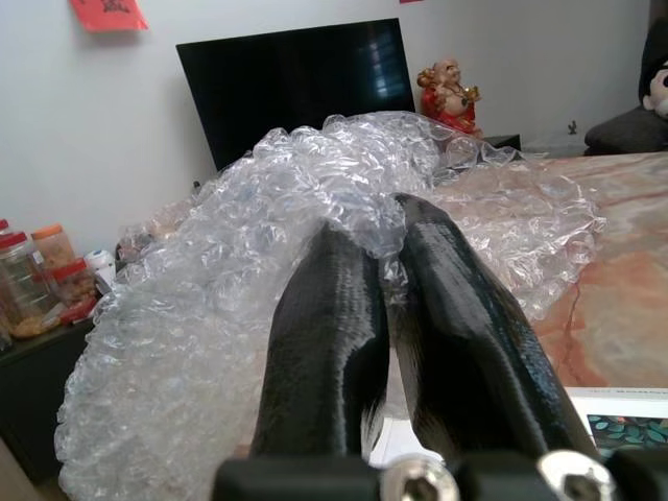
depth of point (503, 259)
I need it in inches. The depth of point (503, 259) is 4.5 inches.
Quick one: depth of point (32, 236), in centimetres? Point (32, 236) appears at a camera distance of 113.7 centimetres.
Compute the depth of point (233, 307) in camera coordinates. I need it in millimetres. Measured from the camera, point (233, 307) is 107 millimetres away.
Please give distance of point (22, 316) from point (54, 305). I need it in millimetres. Point (54, 305) lies at a distance from point (22, 316) of about 71 millimetres.
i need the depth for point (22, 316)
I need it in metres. From the lens, point (22, 316) is about 1.056 metres away.
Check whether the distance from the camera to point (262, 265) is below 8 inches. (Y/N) Y.
